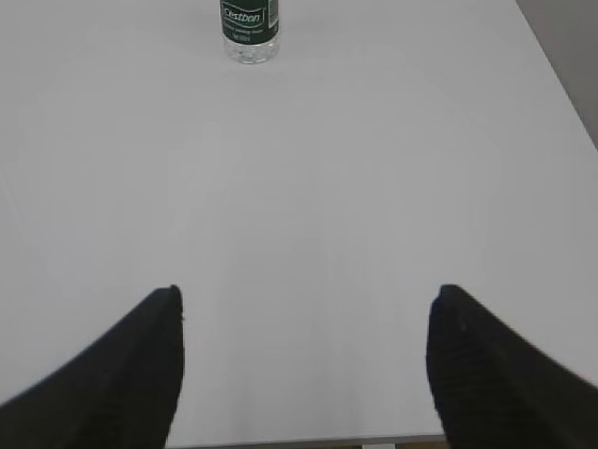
How distant is the surface at (532, 317) from the surface at (432, 140), in centimeters? Round it. approx. 18 cm
How distant is the surface at (428, 108) from the surface at (403, 6), in centimeters? Round it. approx. 18 cm
How distant is the surface at (287, 368) from the surface at (416, 258), in centimeters? Round it. approx. 13 cm
Is the surface at (416, 258) at less than 100 cm from the camera? yes
In terms of distance to the camera, which is greater: the surface at (403, 6) or the surface at (532, 317)? the surface at (403, 6)
Let me know the depth of the surface at (428, 108). Use centimeters. Round it. approx. 50 cm
Work out how far the surface at (432, 140) is from the camera's viewpoint. Use centimeters. Round it. approx. 47 cm
